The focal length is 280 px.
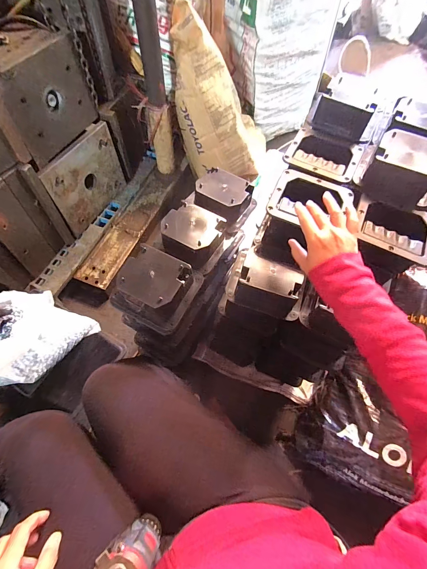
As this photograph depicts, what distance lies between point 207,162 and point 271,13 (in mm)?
554

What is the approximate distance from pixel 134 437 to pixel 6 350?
1.044ft

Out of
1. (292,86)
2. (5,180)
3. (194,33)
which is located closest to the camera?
(5,180)

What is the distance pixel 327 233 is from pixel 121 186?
991 millimetres

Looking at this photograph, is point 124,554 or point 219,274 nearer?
point 124,554

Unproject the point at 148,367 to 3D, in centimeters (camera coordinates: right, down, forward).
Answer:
(-12.8, 16.3, 55.1)

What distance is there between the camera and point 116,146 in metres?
1.076

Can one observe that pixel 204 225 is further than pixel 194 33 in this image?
No

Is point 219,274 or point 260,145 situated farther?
point 260,145

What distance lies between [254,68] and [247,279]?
1107 mm

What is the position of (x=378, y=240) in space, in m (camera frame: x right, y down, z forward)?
(0.293, -0.079, 0.498)

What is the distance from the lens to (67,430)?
0.469 metres

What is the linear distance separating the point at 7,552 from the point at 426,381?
0.531 metres

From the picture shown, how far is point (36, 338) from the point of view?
1.940 feet

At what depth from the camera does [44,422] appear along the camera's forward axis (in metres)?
0.470

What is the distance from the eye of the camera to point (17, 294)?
59.6cm

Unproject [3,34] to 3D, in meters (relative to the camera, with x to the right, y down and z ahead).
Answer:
(-0.554, -0.660, 0.740)

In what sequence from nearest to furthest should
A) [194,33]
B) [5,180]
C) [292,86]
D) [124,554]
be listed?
[124,554]
[5,180]
[194,33]
[292,86]

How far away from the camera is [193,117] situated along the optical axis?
1.049 meters

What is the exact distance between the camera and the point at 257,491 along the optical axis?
44.9 cm

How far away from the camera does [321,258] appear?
41.0 centimetres

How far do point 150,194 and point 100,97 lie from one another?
1.201 feet

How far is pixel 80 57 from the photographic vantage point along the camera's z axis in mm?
847
